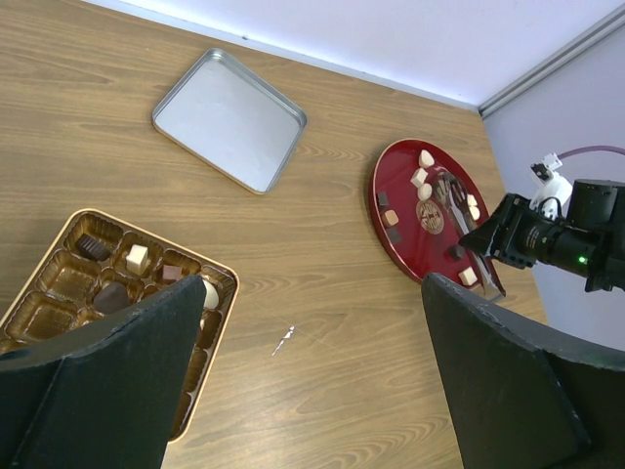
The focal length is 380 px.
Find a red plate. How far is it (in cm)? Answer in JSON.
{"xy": [431, 229], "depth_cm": 70.3}
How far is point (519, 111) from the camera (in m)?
0.921
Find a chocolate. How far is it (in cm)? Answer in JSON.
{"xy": [90, 248], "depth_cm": 38.7}
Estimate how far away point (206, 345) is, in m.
0.404
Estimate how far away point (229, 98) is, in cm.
57.4
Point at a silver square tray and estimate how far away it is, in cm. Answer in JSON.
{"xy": [222, 112], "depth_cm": 55.9}
